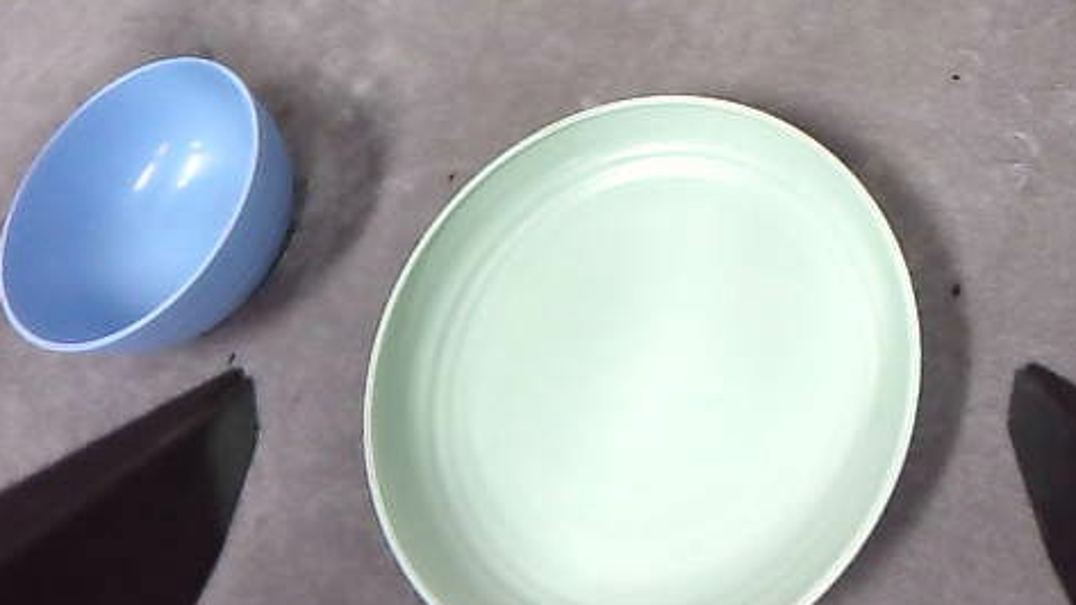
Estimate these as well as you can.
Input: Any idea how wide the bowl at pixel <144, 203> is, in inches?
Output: 5.1
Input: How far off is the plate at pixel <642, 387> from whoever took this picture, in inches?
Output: 14.1
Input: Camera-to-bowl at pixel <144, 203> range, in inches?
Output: 19.2
